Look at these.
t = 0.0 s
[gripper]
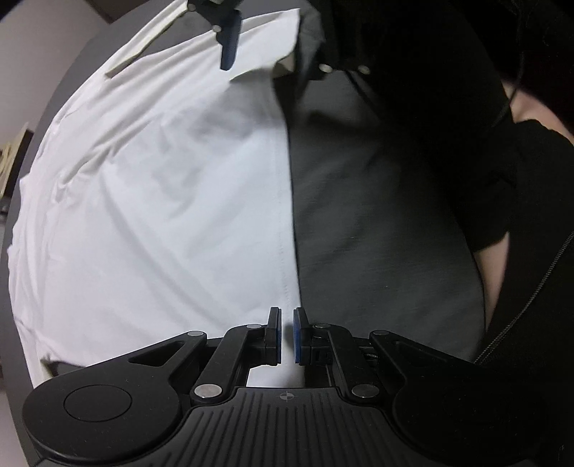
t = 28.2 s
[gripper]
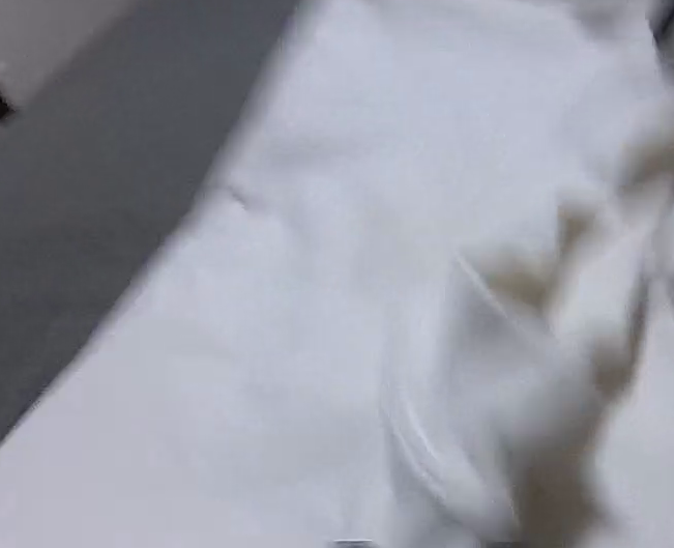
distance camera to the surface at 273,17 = 624 mm
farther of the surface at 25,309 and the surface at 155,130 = the surface at 155,130
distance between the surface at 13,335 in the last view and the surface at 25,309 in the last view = 21 mm
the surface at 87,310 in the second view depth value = 397 mm
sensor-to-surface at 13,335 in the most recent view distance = 414 mm
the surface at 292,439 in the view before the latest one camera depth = 45 mm
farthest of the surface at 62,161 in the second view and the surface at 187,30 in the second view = the surface at 187,30 in the second view
